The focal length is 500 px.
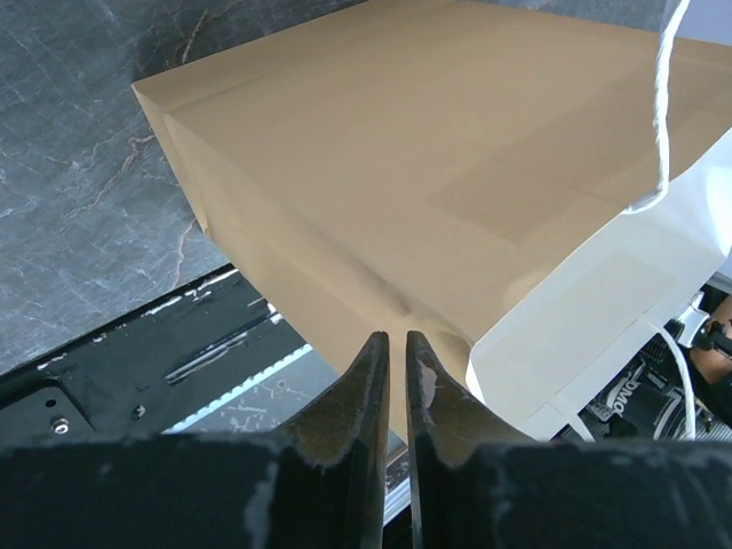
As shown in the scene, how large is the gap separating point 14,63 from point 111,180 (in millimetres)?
75

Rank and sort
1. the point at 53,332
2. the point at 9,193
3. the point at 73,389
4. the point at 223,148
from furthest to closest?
the point at 73,389 > the point at 53,332 > the point at 9,193 > the point at 223,148

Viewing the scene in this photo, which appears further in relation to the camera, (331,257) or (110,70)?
(110,70)

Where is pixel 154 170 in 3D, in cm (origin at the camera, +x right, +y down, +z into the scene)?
(-13.5, -6.6, 32.7)

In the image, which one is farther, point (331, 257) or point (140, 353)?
point (140, 353)

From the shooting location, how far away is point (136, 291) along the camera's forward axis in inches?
14.10

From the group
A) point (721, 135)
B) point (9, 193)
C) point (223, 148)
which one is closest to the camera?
point (721, 135)

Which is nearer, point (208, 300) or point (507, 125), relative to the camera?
point (507, 125)

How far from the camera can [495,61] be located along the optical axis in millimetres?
250

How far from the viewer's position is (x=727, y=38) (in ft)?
1.970

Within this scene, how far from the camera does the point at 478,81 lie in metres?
0.236

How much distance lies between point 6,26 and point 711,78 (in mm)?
329

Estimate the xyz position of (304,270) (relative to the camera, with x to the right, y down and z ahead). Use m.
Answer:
(-0.025, -0.002, 0.208)

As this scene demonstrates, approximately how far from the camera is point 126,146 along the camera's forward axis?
1.018ft

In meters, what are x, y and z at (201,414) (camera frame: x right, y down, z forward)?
(-0.144, 0.123, 0.445)

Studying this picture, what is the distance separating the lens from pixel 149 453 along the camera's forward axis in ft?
0.110

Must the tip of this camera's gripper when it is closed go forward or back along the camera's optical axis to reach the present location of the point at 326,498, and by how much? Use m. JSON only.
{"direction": "back", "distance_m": 0.102}

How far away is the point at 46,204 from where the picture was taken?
0.299 meters

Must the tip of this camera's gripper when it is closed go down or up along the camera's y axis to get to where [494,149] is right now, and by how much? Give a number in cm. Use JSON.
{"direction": "up", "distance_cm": 6.9}

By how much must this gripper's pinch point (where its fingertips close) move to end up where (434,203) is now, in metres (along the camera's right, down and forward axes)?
(0.015, -0.045, 0.028)

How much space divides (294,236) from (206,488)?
0.171m

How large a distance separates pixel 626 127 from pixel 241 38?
24.3cm

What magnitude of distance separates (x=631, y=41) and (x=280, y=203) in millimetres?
197

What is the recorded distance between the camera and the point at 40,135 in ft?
0.923

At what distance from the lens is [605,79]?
218 mm

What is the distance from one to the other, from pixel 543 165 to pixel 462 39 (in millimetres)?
134

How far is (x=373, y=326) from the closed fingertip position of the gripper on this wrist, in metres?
0.031
